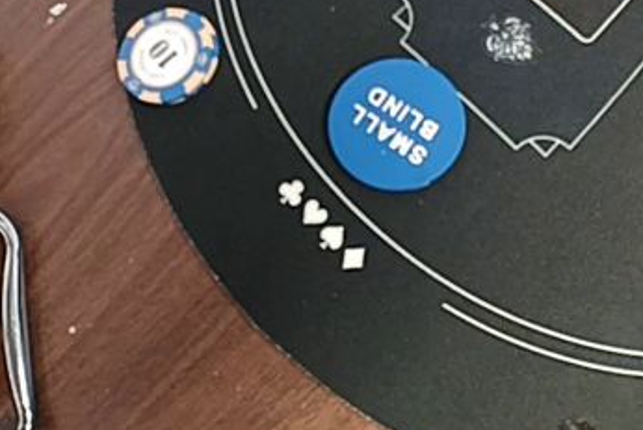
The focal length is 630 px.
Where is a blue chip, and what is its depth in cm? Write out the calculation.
Location: (398, 112)
Edges: (335, 95), (458, 156)
Size in pixels = √((458 − 335)² + (156 − 95)²) = 137 px
True size ≈ 4.9 cm
Distance from the camera = focal length × true size ÷ size in pixels = 630 × 4.9 ÷ 137 = 22.5 cm
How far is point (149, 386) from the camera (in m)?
0.22
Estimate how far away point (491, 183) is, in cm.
20.8
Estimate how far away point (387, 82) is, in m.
0.22
